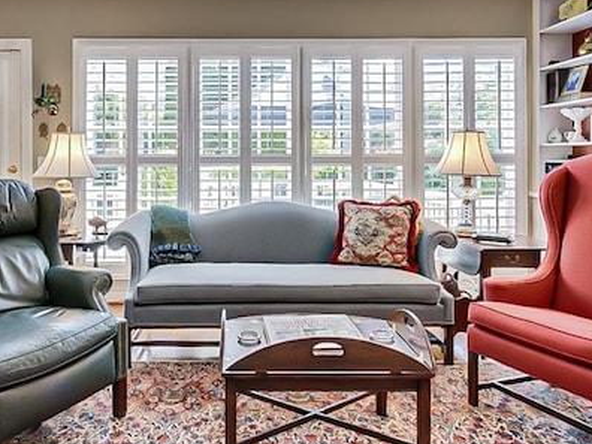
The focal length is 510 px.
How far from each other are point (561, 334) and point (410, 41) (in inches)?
115

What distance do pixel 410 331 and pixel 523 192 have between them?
106 inches

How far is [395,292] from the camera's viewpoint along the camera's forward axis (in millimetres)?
2992

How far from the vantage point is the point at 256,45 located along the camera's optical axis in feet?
13.7

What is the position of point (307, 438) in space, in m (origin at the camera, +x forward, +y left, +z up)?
(2.13, -0.04, -0.90)

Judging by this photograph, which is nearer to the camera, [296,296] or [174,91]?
[296,296]

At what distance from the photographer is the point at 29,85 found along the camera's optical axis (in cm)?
403

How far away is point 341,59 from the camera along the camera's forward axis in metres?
4.24

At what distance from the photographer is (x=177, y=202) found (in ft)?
13.8

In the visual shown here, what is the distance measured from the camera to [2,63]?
4.02m

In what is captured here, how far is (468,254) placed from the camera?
3424mm

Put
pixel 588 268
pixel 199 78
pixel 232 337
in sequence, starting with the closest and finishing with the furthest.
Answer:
pixel 232 337, pixel 588 268, pixel 199 78

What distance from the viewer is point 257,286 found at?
294 cm

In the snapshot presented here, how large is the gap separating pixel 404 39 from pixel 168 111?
2016 mm

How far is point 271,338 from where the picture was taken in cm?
196

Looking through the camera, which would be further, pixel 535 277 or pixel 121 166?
pixel 121 166

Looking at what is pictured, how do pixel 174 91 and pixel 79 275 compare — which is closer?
pixel 79 275

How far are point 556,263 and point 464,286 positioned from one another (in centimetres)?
173

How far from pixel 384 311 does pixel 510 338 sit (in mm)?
818

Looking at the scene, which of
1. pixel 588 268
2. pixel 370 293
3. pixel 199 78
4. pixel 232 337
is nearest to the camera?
pixel 232 337

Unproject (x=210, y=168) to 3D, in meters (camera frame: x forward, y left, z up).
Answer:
(4.20, 0.71, 0.44)

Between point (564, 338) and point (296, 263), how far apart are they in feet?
6.08

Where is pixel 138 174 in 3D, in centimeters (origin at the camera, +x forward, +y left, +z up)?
(417, 131, 40)
